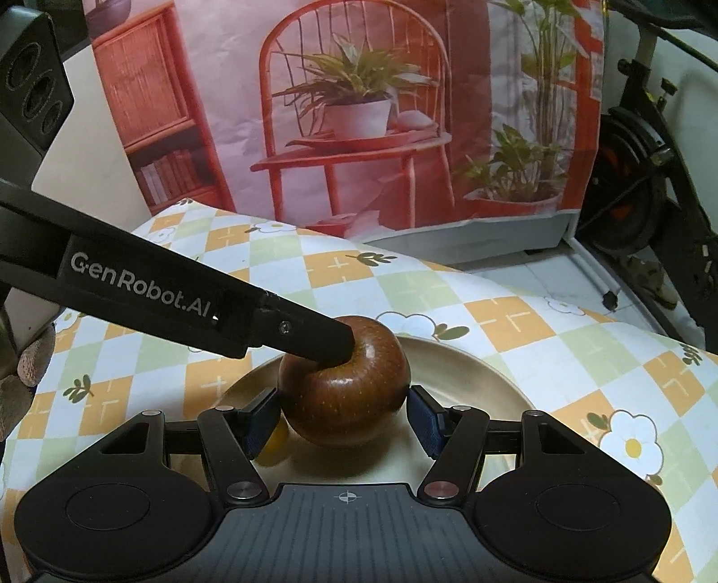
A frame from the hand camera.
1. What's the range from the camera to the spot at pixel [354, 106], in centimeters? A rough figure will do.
61 centimeters.
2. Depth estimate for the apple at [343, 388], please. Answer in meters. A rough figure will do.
0.12 meters.
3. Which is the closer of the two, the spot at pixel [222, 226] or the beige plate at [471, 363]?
The beige plate at [471, 363].
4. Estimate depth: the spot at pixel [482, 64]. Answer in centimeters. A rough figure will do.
56 centimeters.
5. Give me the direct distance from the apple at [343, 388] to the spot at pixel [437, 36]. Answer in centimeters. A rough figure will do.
75 centimeters.
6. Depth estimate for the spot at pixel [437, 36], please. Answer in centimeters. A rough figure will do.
51 centimeters.
